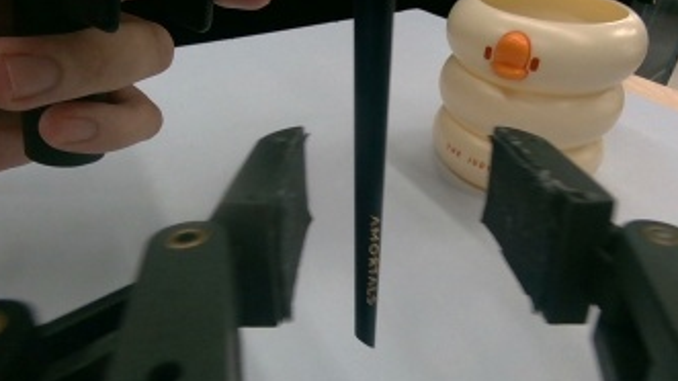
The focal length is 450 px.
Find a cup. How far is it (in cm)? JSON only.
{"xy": [539, 82], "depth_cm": 21.0}
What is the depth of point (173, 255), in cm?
6.7
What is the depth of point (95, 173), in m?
0.265
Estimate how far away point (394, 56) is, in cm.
43.7
